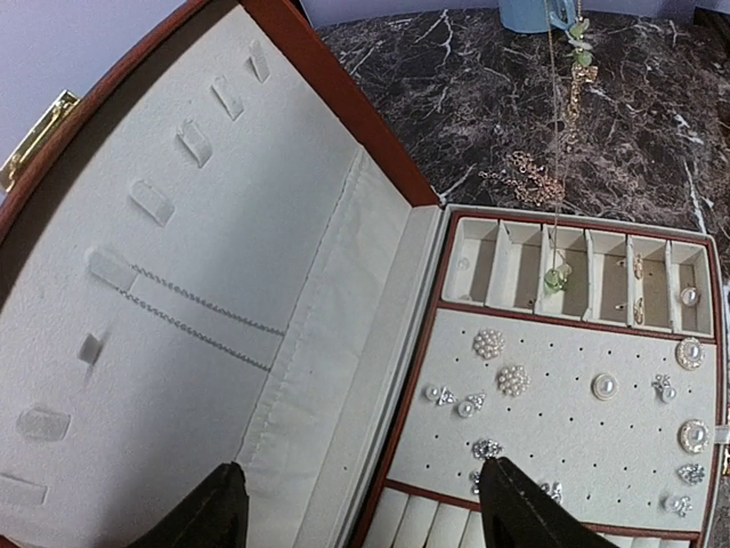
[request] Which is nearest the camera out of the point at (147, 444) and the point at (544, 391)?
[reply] the point at (147, 444)
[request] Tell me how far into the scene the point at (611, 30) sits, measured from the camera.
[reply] 14.1 inches
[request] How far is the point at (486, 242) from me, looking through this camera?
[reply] 8.8 inches
